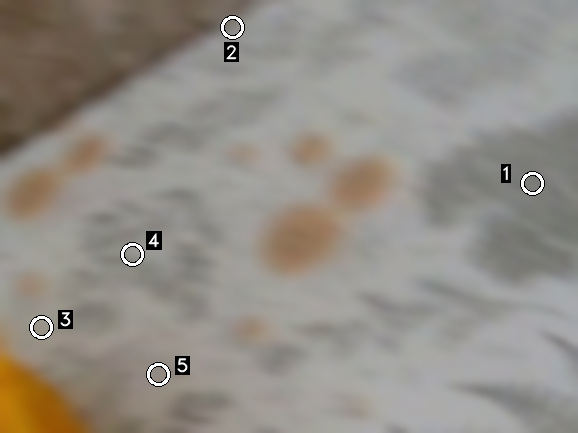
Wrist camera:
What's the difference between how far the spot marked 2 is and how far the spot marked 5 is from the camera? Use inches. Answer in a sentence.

The depth gap between the spot marked 5 and the farther spot marked 2 is 4.9 inches.

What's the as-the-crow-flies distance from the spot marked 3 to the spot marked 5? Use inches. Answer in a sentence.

The vector from the spot marked 3 to the spot marked 5 has a length of 3.2 inches.

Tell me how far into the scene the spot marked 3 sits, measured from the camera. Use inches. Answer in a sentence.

In this image, the depth of the spot marked 3 is roughly 17.7 inches.

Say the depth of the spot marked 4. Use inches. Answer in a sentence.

The spot marked 4 lies at roughly 18.1 inches from the camera.

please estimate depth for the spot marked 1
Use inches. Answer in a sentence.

From the viewpoint of this photo, the spot marked 1 is 16.0 inches away.

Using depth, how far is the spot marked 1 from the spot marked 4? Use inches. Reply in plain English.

Straight-line distance, the spot marked 1 to the spot marked 4: 7.9 inches.

